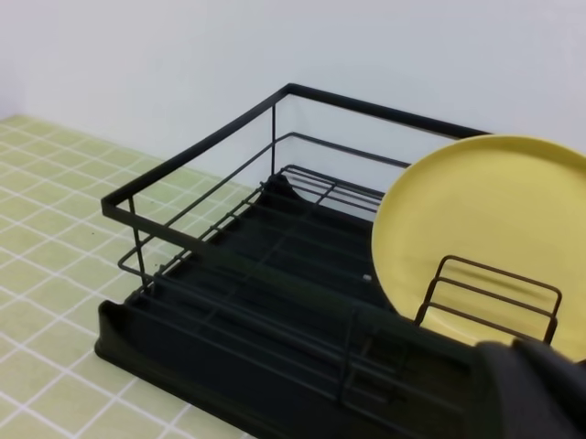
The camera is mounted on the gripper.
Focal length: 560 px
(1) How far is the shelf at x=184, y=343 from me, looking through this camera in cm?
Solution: about 43.9 cm
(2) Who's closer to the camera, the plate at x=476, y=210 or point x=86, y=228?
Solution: the plate at x=476, y=210
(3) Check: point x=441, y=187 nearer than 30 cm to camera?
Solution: nope
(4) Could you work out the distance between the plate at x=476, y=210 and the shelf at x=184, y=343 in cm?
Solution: about 24.8 cm
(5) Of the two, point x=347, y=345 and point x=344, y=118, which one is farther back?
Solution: point x=344, y=118
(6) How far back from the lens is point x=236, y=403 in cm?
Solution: about 39.6 cm
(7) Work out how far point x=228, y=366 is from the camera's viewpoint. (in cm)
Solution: about 42.4 cm
